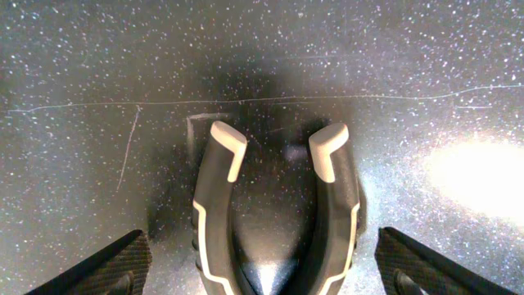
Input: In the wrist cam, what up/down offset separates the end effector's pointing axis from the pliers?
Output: 0.6 centimetres down
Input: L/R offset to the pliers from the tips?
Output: 2.2 centimetres to the right
